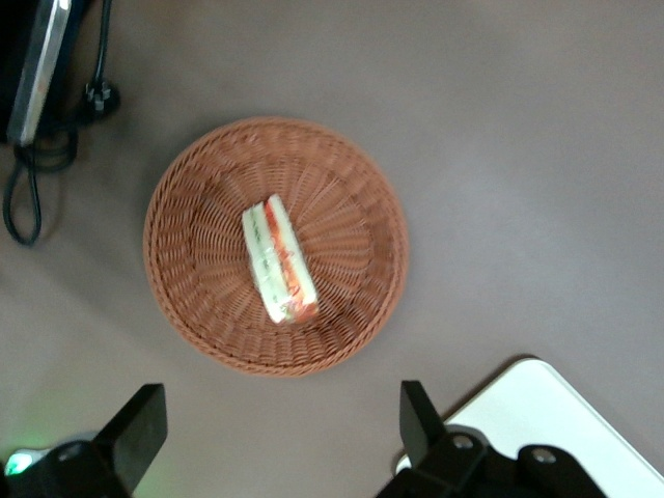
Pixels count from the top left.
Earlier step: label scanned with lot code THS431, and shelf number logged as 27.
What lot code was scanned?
The scanned lot code was THS431.
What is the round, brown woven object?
A wicker basket
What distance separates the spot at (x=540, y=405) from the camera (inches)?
21.1 inches
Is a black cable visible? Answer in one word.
Yes
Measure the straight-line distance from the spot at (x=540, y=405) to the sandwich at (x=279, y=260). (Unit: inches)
15.9 inches
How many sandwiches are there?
One
